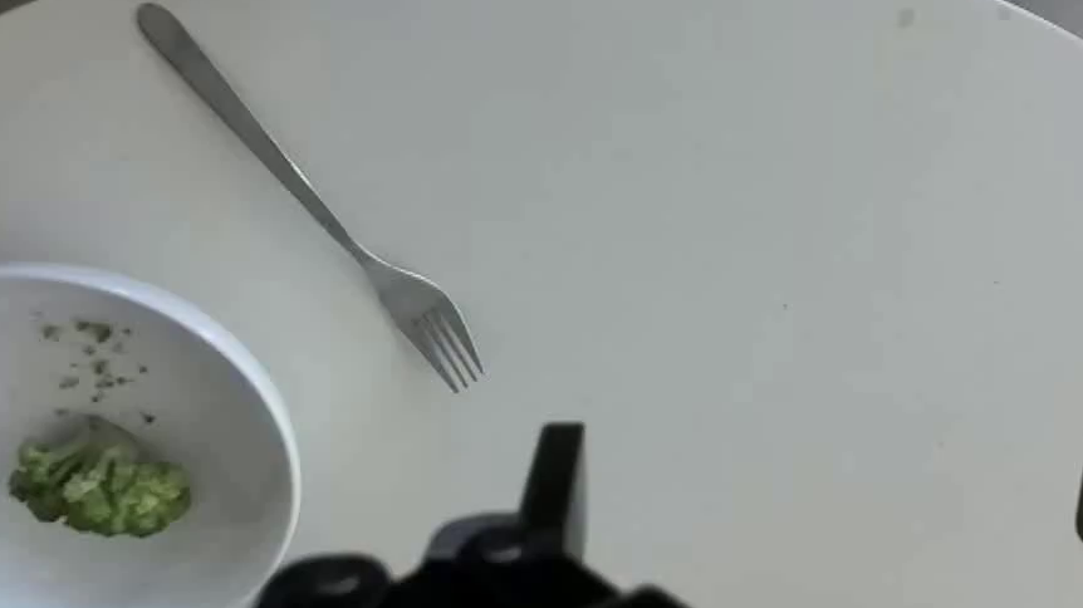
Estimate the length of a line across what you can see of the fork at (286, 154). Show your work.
True size ≈ 19.8 cm
Opposite edges: (155, 4), (479, 376)
Apparent size = √((479 - 155)² + (376 - 4)²) = 493 px
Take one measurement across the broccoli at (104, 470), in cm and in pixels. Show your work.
True size ≈ 4.8 cm
Opposite edges: (88, 532), (116, 426)
Apparent size = √((116 - 88)² + (532 - 426)²) = 110 px
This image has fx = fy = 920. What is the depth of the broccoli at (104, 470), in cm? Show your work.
Distance = focal length × true size / apparent size = 920 × 4.8 / 110 = 40.1 cm
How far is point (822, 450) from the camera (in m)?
0.493
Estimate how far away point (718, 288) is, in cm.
44.1
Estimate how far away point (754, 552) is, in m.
0.521
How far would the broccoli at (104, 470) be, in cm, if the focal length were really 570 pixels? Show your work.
Distance = focal length × true size / apparent size = 570 × 4.8 / 110 = 24.9 cm
